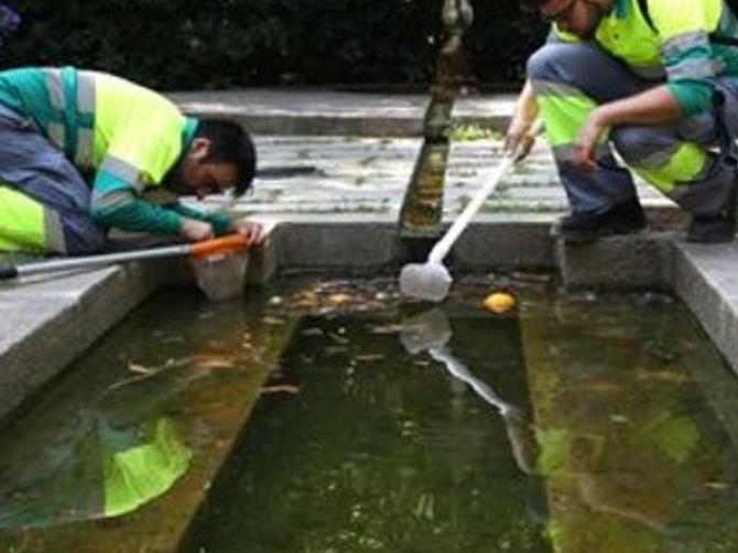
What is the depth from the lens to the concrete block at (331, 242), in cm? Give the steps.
Edges: (267, 246), (395, 244)
Actual size across the line of sight ≈ 38.2 cm
Apparent size = √((395 − 267)² + (246 − 244)²) = 128 px
Focal length ≈ 1550 px
Depth = focal length × actual size / apparent size = 1550 × 38.2 / 128 = 462.6 cm
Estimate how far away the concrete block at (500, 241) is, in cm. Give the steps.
Edges: (446, 259), (555, 256)
Actual size across the line of sight ≈ 32.2 cm
Apparent size = √((555 − 446)² + (259 − 256)²) = 109 px
Depth = focal length × actual size / apparent size = 1550 × 32.2 / 109 = 457.9 cm
